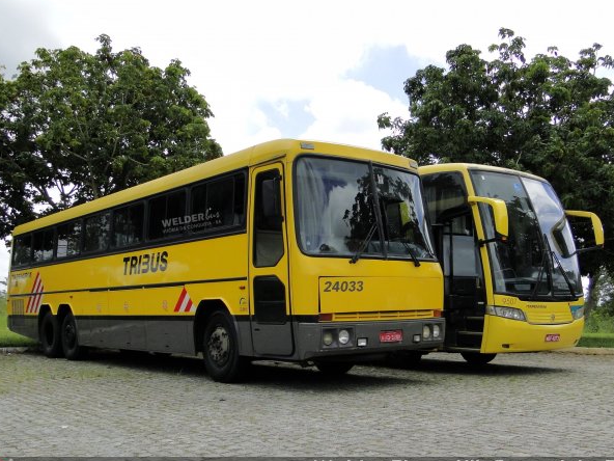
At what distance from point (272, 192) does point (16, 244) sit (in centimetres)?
1204

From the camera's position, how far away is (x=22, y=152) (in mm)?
19514

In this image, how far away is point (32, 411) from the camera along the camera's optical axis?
7897mm

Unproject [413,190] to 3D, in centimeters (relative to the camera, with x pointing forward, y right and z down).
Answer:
(1022, 153, -58)

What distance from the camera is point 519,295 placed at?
11.0m

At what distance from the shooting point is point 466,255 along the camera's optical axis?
11.5m

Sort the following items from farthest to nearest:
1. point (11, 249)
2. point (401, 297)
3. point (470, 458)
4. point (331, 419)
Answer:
point (11, 249)
point (401, 297)
point (331, 419)
point (470, 458)

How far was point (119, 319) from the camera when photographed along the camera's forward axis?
13.0 m

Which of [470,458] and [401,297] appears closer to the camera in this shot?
[470,458]

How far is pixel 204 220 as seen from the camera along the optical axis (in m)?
10.7

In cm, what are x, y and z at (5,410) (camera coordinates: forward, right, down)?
(801, -341, 204)

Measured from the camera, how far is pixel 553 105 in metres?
19.8

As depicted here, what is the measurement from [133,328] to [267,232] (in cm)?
449

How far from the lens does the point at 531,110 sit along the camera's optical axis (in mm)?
19586

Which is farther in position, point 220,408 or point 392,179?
point 392,179

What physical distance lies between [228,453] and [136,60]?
17458 millimetres

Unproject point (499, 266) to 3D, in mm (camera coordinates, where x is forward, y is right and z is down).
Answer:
(11080, 3009, 560)

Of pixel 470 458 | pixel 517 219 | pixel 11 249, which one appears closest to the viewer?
pixel 470 458

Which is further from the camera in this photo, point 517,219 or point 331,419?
point 517,219

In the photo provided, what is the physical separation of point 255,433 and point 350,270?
121 inches

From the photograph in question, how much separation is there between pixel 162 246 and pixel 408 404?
5.40 m

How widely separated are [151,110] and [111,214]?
803 centimetres

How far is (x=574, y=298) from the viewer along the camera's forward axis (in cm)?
1149
